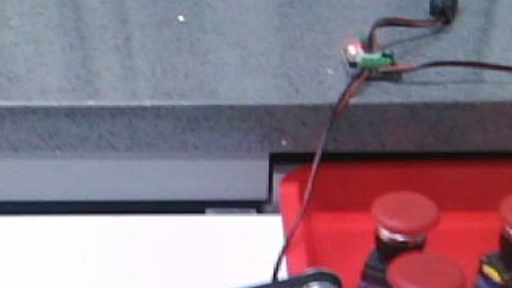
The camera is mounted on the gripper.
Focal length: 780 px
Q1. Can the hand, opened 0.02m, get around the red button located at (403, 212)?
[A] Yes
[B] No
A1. B

